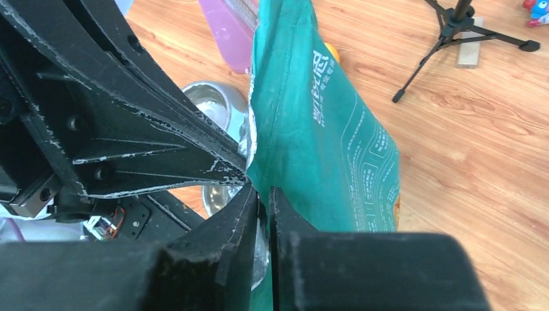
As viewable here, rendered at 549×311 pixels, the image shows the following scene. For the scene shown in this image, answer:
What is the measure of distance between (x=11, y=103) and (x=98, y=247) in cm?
10.0

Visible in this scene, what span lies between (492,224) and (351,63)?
1.028ft

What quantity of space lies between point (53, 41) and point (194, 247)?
0.080 meters

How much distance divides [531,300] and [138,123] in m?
0.490

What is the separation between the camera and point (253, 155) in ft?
0.430

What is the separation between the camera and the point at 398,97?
440mm

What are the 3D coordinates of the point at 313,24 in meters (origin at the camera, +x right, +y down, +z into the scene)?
(0.019, -0.065, 0.142)

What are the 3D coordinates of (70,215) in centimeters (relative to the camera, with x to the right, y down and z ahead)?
(-33.6, 9.8, 47.3)

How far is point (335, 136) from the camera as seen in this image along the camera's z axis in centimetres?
17.3

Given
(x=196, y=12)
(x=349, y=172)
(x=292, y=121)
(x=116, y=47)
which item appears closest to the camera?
(x=116, y=47)

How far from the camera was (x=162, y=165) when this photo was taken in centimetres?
14.3

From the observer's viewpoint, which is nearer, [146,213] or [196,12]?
[146,213]

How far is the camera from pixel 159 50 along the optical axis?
62.5 centimetres

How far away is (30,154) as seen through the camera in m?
0.120

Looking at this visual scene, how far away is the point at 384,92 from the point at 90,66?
1.437 feet

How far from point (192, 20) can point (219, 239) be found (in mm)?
632

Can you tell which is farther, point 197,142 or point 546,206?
point 546,206

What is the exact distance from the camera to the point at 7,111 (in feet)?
0.323

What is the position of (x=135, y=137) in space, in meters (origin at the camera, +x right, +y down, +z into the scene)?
(-0.063, -0.008, 0.131)

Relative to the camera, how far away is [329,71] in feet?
0.526

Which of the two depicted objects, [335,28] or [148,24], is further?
[148,24]

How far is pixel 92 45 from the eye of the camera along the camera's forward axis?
10.5 centimetres

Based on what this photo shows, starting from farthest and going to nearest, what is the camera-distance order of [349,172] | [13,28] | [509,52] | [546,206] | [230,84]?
[230,84] > [509,52] > [546,206] > [349,172] > [13,28]
